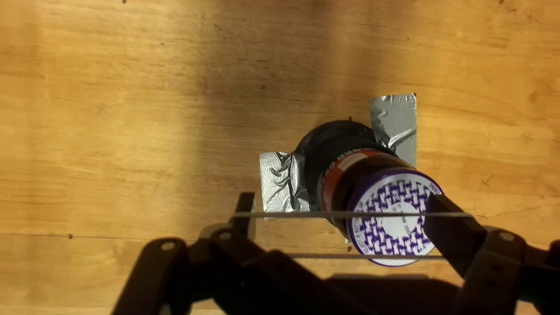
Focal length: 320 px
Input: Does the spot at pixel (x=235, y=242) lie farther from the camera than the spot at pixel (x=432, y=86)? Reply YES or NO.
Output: NO
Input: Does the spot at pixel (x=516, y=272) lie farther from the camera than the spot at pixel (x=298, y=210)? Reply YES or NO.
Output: NO
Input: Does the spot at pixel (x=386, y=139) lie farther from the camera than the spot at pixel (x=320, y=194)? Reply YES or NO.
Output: YES
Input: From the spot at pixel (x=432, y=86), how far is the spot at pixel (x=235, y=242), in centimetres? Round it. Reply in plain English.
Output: The spot at pixel (x=235, y=242) lies at a distance from the spot at pixel (x=432, y=86) of about 29 centimetres.
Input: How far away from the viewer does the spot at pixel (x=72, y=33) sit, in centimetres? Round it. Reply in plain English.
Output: From the viewpoint of this photo, the spot at pixel (x=72, y=33) is 28 centimetres away.
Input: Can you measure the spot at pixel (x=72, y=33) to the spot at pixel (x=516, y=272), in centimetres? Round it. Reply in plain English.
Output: The distance from the spot at pixel (x=72, y=33) to the spot at pixel (x=516, y=272) is 35 centimetres.
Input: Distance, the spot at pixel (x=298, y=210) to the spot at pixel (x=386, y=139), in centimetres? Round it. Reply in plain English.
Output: Going straight from the spot at pixel (x=298, y=210) to the spot at pixel (x=386, y=139) covers 12 centimetres.
